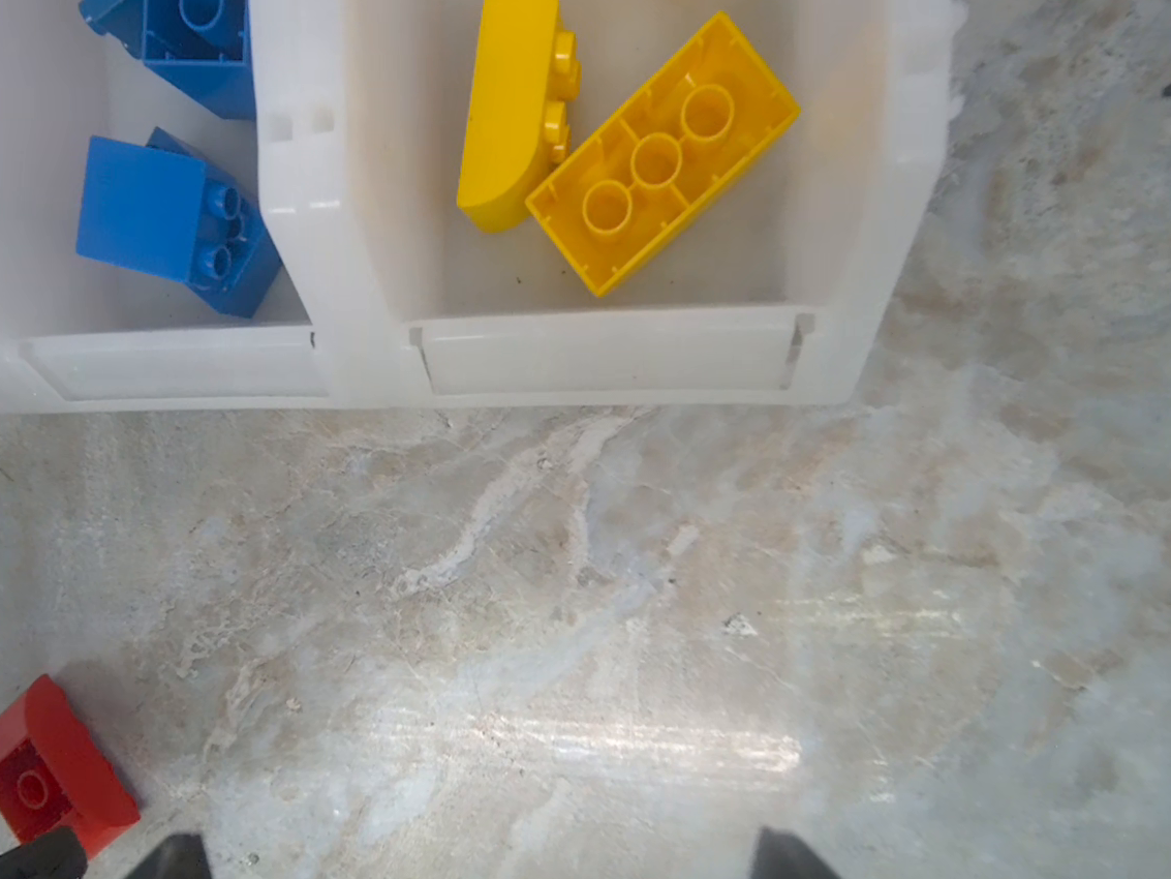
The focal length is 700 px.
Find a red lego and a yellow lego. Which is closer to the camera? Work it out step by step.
Red lego: pixel (45, 776), depth ≈ 25.3 cm
Yellow lego: pixel (515, 133), depth ≈ 17.8 cm
Depths: 17.8 < 25.3
Closer: yellow lego
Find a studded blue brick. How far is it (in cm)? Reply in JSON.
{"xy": [171, 220], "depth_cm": 19.8}
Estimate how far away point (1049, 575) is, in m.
0.192
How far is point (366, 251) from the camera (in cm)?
15.5
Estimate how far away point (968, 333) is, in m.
0.190
